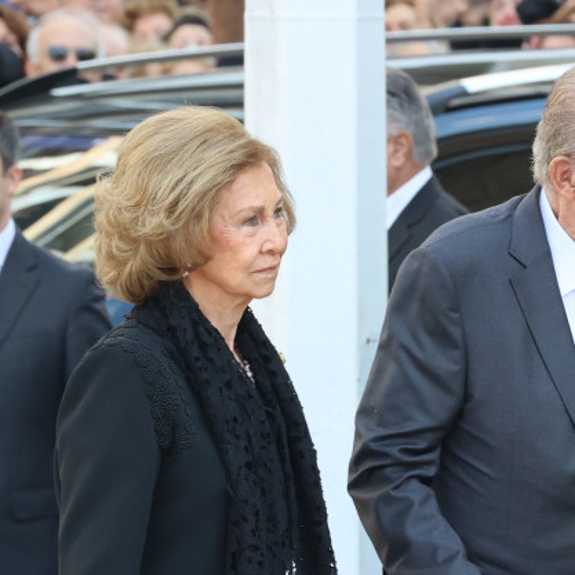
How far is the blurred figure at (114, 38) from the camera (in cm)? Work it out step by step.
Edge pixels: (111, 23), (111, 56)
Real span ≈ 22.0 cm
Span in the image = 56 − 23 = 33 px
Focal length ≈ 3370 px
Depth = focal length × real span / span in the image = 3370 × 22.0 / 33 = 2246.7 cm
